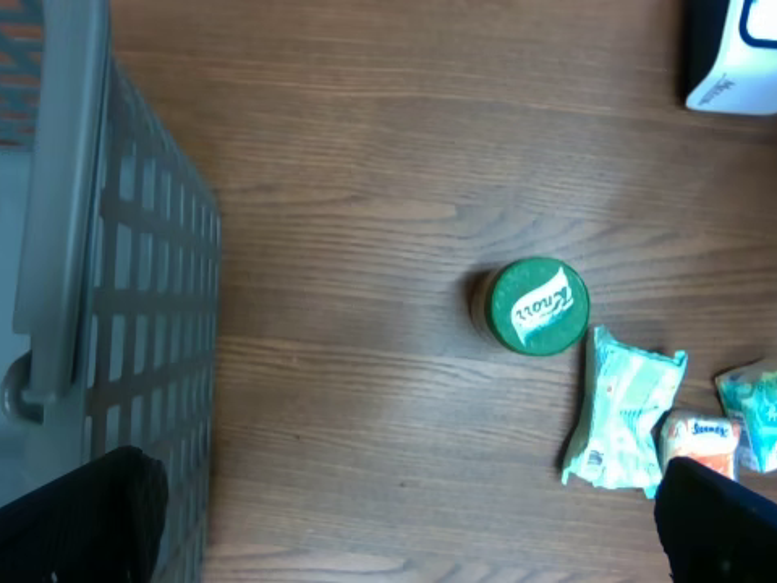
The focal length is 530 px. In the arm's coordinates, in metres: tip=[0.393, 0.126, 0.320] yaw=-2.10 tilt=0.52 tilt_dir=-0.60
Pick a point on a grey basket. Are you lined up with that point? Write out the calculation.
Grey basket: pixel (52, 217)
Spot straight below the gripper: (385, 360)
Offset right in the picture ≈ -0.098 m
Offset up in the picture ≈ 0.056 m
Picture right, in the arm's axes = (cos(yaw), sin(yaw)) = (cos(-2.10), sin(-2.10)) = (-0.505, -0.863)
Picture up, in the arm's axes = (-sin(yaw), cos(yaw)) = (0.863, -0.505)
Move = offset right × picture right + offset up × picture up = -0.098 × (-0.505, -0.863) + 0.056 × (0.863, -0.505) = (0.098, 0.056) m
Target = tip + move = (0.393, 0.126) + (0.098, 0.056) = (0.491, 0.182) m
Distance to move = √(0.098² + 0.056²) = 0.113 m
Lined up (within 0.02 m)? 0.113 ≥ 0.02, so no
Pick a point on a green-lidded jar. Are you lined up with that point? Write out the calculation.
Green-lidded jar: pixel (530, 300)
Spot straight below the gripper: (385, 360)
Offset right in the picture ≈ 0.091 m
Offset up in the picture ≈ 0.044 m
Picture right, in the arm's axes = (cos(yaw), sin(yaw)) = (cos(-2.10), sin(-2.10)) = (-0.505, -0.863)
Picture up, in the arm's axes = (-sin(yaw), cos(yaw)) = (0.863, -0.505)
Move = offset right × picture right + offset up × picture up = 0.091 × (-0.505, -0.863) + 0.044 × (0.863, -0.505) = (-0.008, -0.101) m
Target = tip + move = (0.393, 0.126) + (-0.008, -0.101) = (0.385, 0.025) m
Distance to move = √((-0.008)² + (-0.101)²) = 0.101 m
Lined up (within 0.02 m)? 0.101 ≥ 0.02, so no
